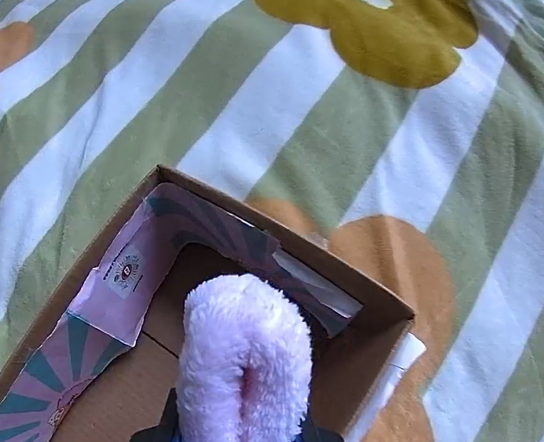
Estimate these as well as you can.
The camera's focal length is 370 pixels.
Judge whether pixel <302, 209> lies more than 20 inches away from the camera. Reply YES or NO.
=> NO
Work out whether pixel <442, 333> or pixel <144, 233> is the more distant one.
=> Pixel <442, 333>
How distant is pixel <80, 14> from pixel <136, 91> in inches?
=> 7 inches
